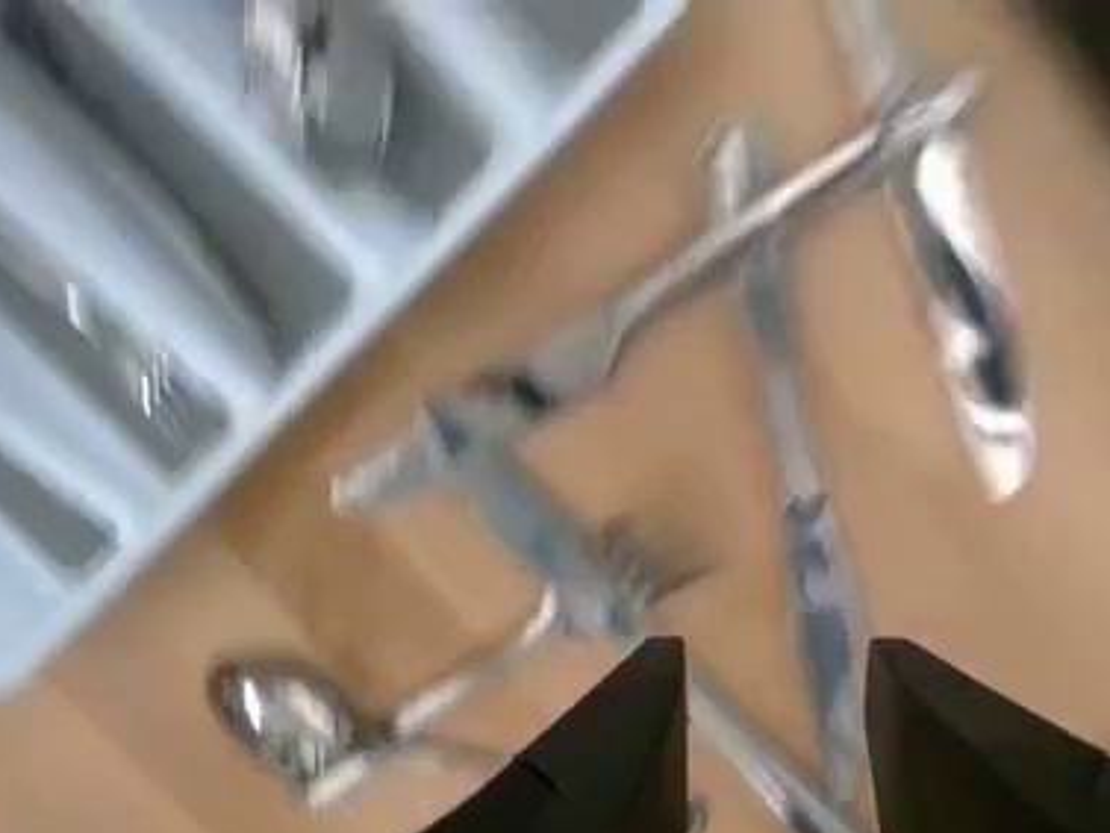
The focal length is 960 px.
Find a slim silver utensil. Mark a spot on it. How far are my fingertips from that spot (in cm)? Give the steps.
Where the fingertips would meet: pixel (776, 689), depth ≈ 10.9 cm
Slim silver utensil: pixel (504, 401), depth ≈ 29.5 cm
Forward = object depth - fingertip depth = 29.5 - 10.9 = 18.6 cm
Right of the fingertips ≈ -6.6 cm
Down from the fingertips ≈ -5.7 cm
Straight-line distance = √(forward² + right² + down²) = √(18.6² + (-6.6)² + (-5.7)²) = 20.5 cm
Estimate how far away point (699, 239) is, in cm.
27.4
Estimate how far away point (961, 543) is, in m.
0.295
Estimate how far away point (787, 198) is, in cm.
26.6
